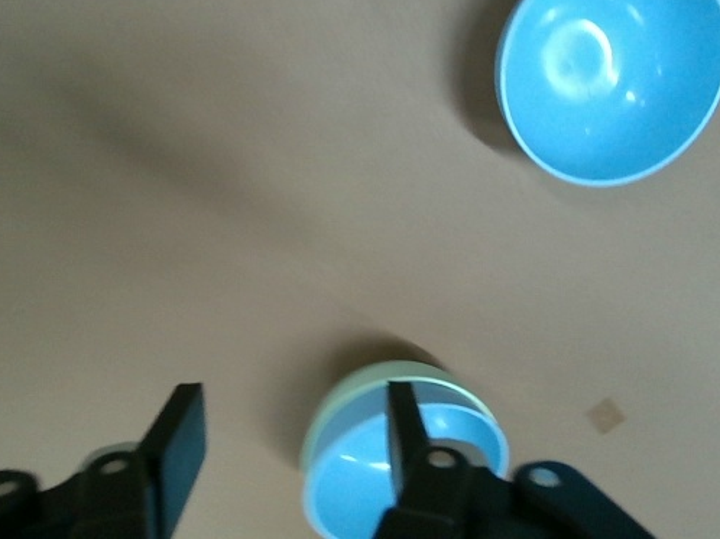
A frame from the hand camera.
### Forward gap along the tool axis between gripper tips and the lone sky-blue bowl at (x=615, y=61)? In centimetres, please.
19.7 cm

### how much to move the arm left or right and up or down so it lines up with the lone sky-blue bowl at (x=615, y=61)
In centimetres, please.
18.8 cm right, 13.1 cm up

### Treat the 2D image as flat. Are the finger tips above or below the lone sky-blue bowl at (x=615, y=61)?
below

